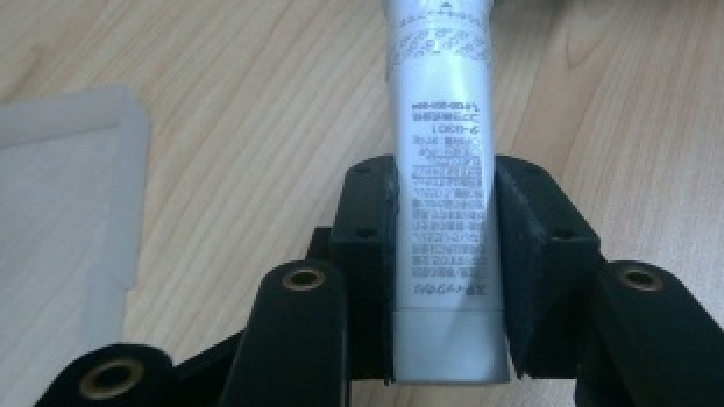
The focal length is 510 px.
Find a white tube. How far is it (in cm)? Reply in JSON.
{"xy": [438, 170], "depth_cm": 9.6}
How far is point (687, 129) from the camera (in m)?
0.178
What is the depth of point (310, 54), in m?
0.211
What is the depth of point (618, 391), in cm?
6.6
